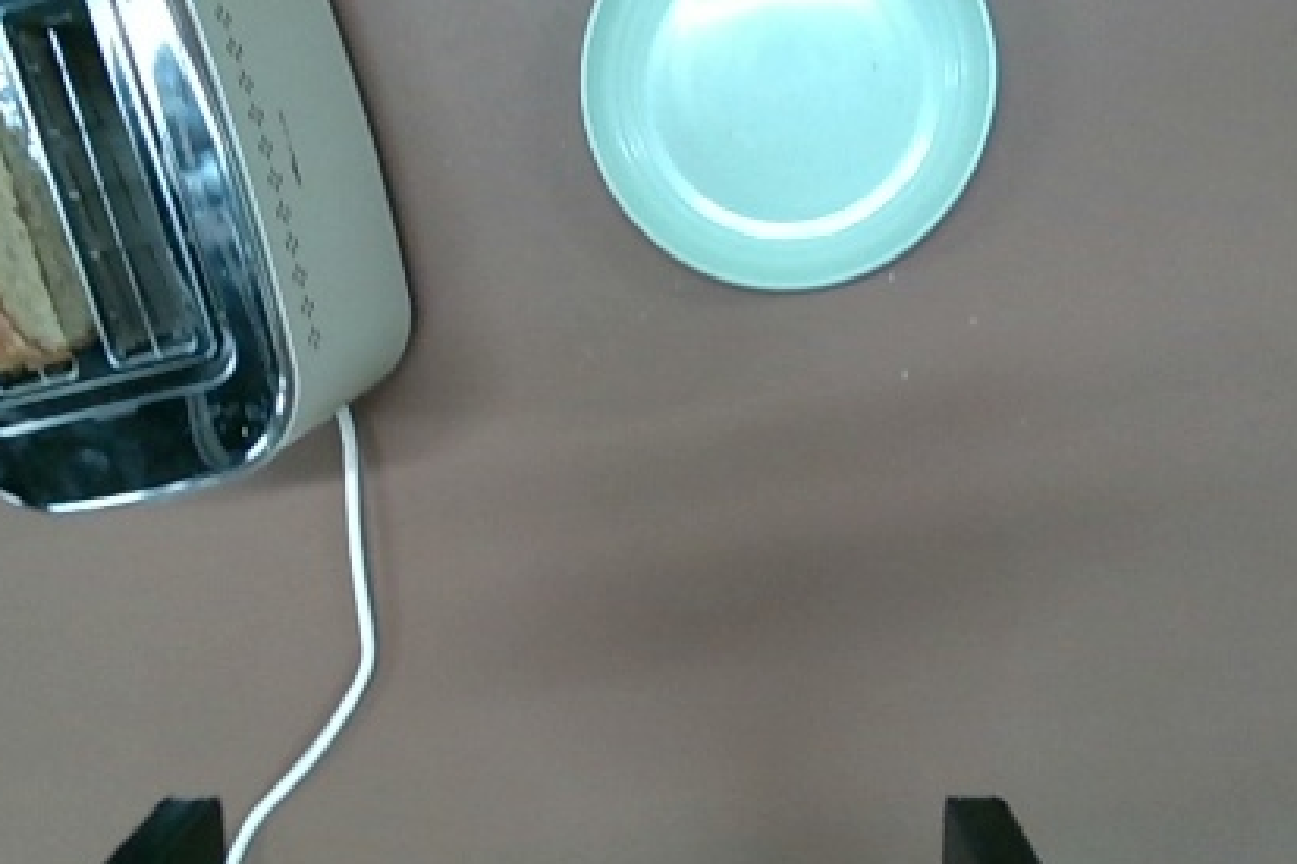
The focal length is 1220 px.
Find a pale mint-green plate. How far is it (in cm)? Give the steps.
Position in the image: (792, 51)
Opposite edges: (582, 78), (993, 78)
Size in pixels = 993 − 582 = 411 px
Real size ≈ 19.7 cm
Depth = focal length × real size / size in pixels = 1220 × 19.7 / 411 = 58.5 cm
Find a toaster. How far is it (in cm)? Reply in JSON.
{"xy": [142, 32], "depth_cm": 44.6}
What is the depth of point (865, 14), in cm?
58.5
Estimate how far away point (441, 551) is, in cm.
67.7
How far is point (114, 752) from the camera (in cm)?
72.6
